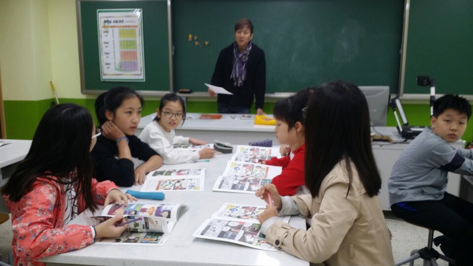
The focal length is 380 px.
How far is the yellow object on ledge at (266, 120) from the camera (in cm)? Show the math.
Opposite edges: (254, 119), (275, 120)
Real span ≈ 18.8 cm
Apparent span = √((275 − 254)² + (120 − 119)²) = 21 px
Distance = focal length × real span ÷ apparent span = 380 × 18.8 ÷ 21 = 340.2 cm
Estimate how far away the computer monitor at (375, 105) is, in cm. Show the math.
Opposite edges: (375, 85), (375, 126)
Real span ≈ 34.2 cm
Apparent span = 126 − 85 = 41 px
Distance = focal length × real span ÷ apparent span = 380 × 34.2 ÷ 41 = 317.0 cm
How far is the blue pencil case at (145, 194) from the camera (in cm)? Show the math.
Opposite edges: (126, 193), (165, 196)
Real span ≈ 15.5 cm
Apparent span = √((165 − 126)² + (196 − 193)²) = 39 px
Distance = focal length × real span ÷ apparent span = 380 × 15.5 ÷ 39 = 151.0 cm
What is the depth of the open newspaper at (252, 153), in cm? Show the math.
Opposite edges: (233, 153), (280, 156)
Real span ≈ 28.5 cm
Apparent span = √((280 − 233)² + (156 − 153)²) = 47 px
Distance = focal length × real span ÷ apparent span = 380 × 28.5 ÷ 47 = 230.4 cm
